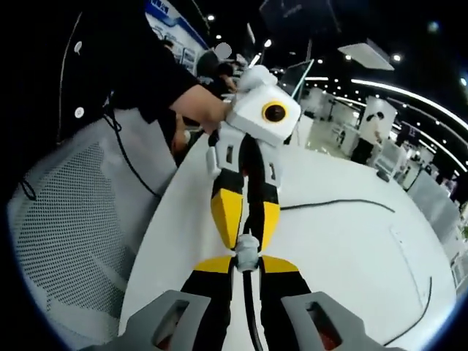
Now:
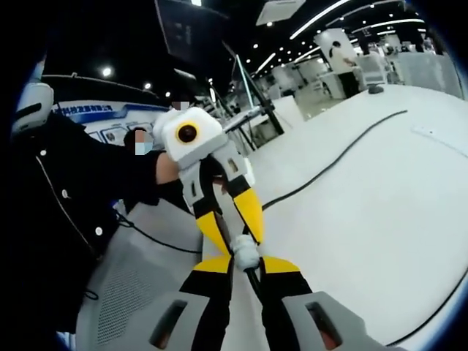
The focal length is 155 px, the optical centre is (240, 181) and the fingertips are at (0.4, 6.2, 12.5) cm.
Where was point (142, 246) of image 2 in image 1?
[107, 154]
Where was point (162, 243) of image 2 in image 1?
[131, 165]
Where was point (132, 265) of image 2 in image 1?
[85, 170]
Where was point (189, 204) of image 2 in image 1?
[218, 164]
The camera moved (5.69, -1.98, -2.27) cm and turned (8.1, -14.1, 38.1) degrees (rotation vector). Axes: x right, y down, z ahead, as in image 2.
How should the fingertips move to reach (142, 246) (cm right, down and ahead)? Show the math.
Match in image 1: (107, 154)
Lens distortion: too large to triangulate
Depth ≈ 23.6 cm
Right of the camera ≈ -18.9 cm
Down from the camera ≈ 12.7 cm
From the fingertips = (right, down, depth) - fingertips = (-18.9, 12.7, 23.6) - (0.4, 6.2, 12.5) = (-19.3, 6.5, 11.1) cm
If I closed now, would that point be between the fingertips? no
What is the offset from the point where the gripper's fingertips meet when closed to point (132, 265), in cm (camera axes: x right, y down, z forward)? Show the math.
Match in image 1: (85, 170)
Lens distortion: significant, but it mostly cancels in the depth
With the camera's turn undone = (85, 170) rotated by (-8.1, 14.1, -38.1) degrees = (169, 264)
Disparity in x = 169 - 132 = 37 px
Pixels from centre = 169 - 240 = -71 px
Depth = (focal length × move right - pixels from centre × move ahead) / disparity = (155 × 5.69 - (-71) × (-2.27)) / 37 = (881.95 - 161.17) / 37 = 720.78 / 37 = 19.5 cm
Right of the camera ≈ -19.1 cm
Down from the camera ≈ 14.9 cm
From the fingertips = (right, down, depth) - fingertips = (-19.1, 14.9, 19.5) - (0.4, 6.2, 12.5) = (-19.5, 8.7, 7.0) cm
If I closed now, would that point be between the fingertips? no
